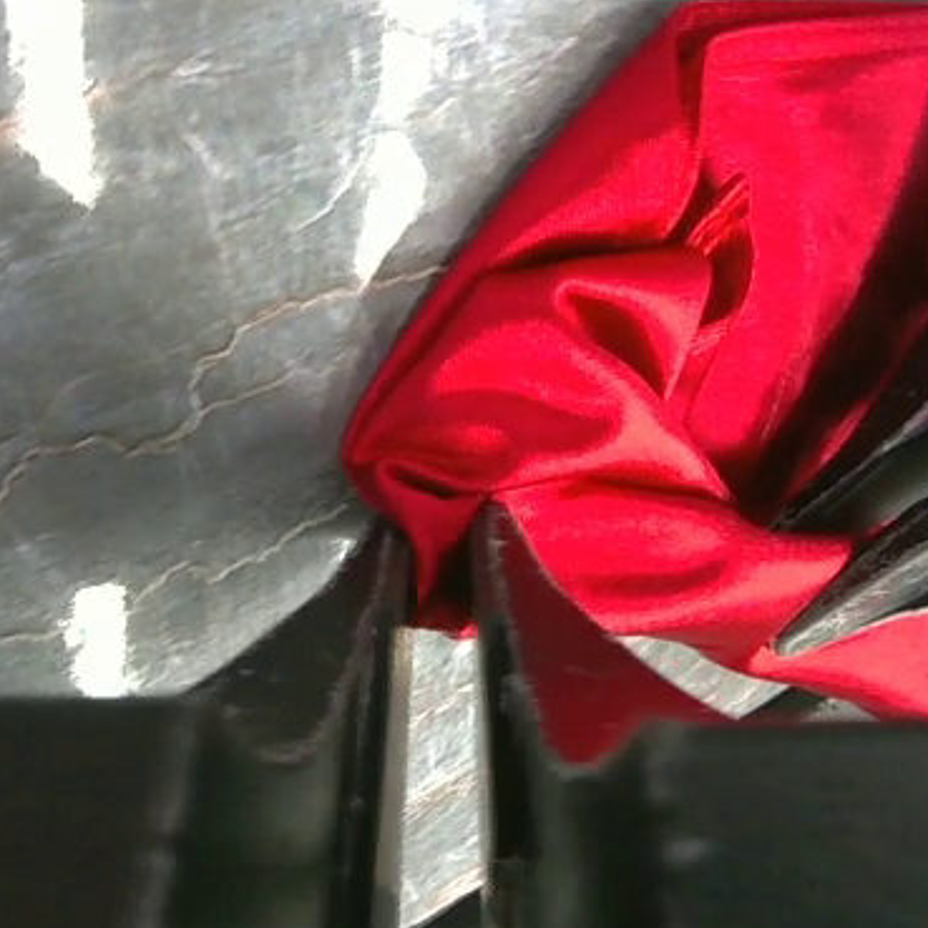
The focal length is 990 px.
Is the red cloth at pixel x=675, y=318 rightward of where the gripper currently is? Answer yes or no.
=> Yes
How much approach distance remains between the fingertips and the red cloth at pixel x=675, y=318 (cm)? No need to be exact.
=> Close to 3 cm.
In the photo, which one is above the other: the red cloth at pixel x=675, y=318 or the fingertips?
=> The red cloth at pixel x=675, y=318 appears above the fingertips in the photo.
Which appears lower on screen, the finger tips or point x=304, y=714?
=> In the 2D image, point x=304, y=714 appears lower than the finger tips.
